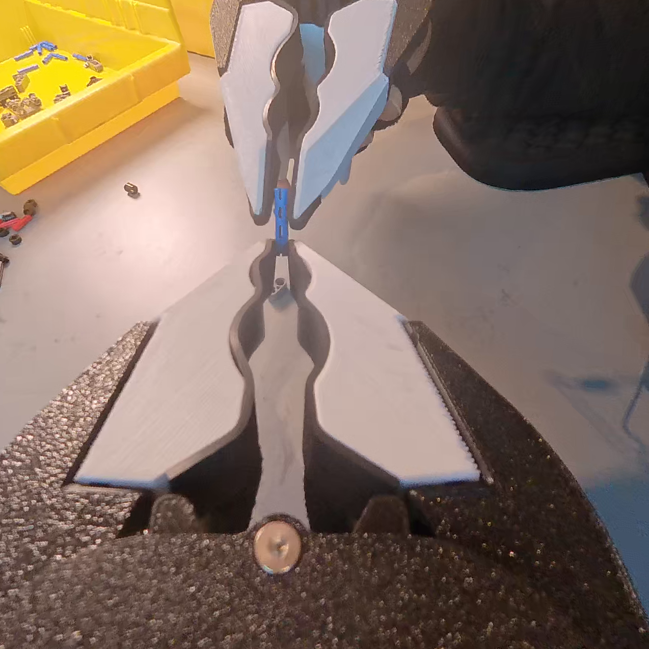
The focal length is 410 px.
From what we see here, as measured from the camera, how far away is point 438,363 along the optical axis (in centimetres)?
8.9

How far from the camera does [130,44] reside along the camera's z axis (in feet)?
1.230

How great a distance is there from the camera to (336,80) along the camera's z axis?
14.3cm

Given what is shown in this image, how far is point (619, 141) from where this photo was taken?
0.982 ft

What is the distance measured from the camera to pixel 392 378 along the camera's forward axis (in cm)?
8.5

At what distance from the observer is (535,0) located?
0.242 m

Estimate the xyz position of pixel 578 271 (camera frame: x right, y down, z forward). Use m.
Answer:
(0.152, -0.034, 0.263)

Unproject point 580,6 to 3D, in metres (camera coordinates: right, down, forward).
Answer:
(0.153, -0.193, 0.246)

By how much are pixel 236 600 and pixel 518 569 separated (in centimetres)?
3.6

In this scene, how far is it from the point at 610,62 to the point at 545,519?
0.314m

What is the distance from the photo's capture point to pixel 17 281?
10.33 inches

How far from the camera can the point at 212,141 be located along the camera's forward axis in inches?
13.59

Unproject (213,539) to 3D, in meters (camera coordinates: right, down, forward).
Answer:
(-0.015, 0.027, 0.054)

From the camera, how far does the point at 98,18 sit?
1.249 ft
